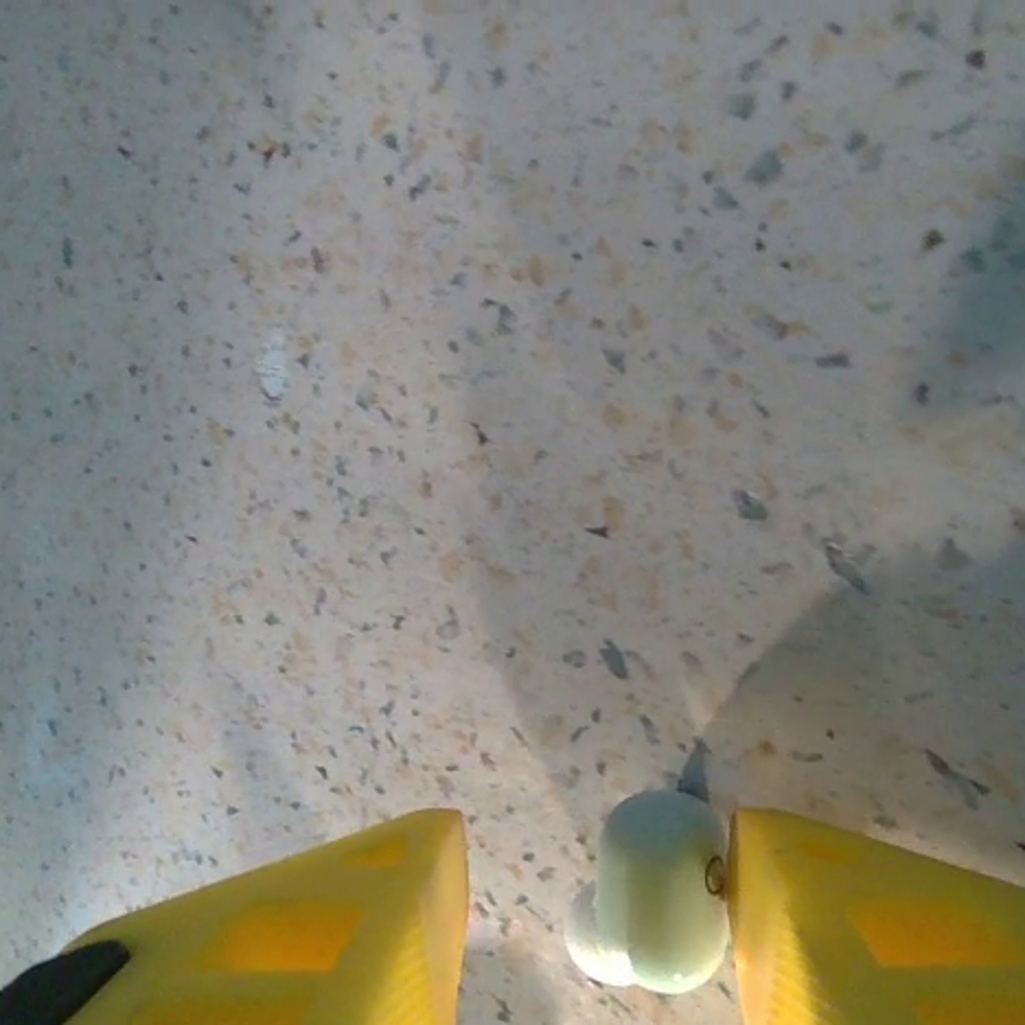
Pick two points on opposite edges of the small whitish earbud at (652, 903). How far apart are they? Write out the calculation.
Physical size ≈ 2.2 cm
Endpoints: (639, 985), (672, 791)
Apparent size = √((672 − 639)² + (985 − 791)²) = 197 px
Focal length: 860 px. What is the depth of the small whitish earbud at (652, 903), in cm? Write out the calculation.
Depth = focal length × physical size ÷ apparent size = 860 × 2.2 ÷ 197 = 9.6 cm
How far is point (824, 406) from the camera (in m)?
0.088
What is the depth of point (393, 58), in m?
0.112
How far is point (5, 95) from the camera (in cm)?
16.8
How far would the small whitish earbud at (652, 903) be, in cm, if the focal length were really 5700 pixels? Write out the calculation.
Depth = focal length × physical size ÷ apparent size = 5700 × 2.2 ÷ 197 = 63.7 cm
